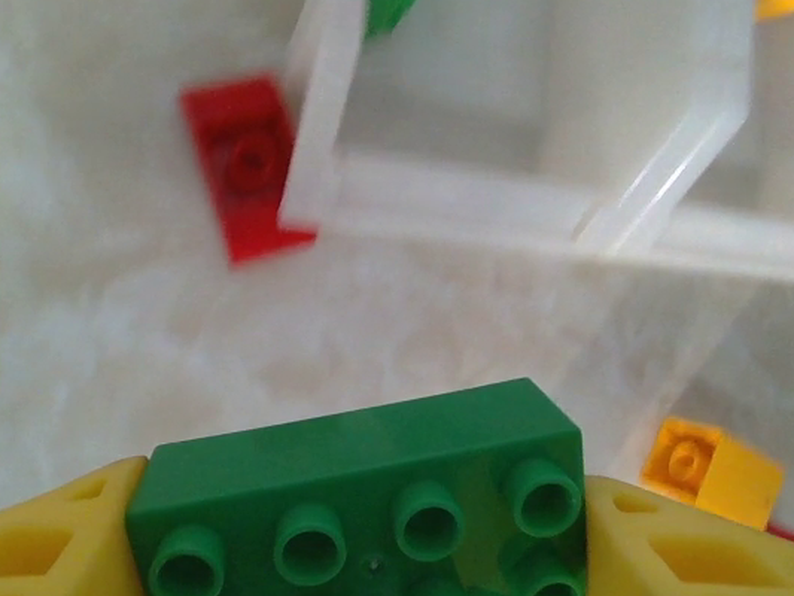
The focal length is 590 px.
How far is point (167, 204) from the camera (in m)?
0.20
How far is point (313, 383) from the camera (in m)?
0.22
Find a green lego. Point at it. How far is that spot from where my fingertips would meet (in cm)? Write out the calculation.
Where the fingertips would meet: pixel (366, 506), depth: about 9.4 cm
Green lego: pixel (422, 522), depth: about 8.1 cm
Ahead = object depth - fingertip depth = 8.1 - 9.4 = -1.3 cm
Right of the fingertips: about 0.8 cm
Down from the fingertips: about -0.2 cm
Straight-line distance = sqrt(ahead^2 + right^2 + down^2) = sqrt((-1.3)^2 + 0.8^2 + (-0.2)^2) = 1.5 cm
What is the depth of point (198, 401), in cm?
20.6
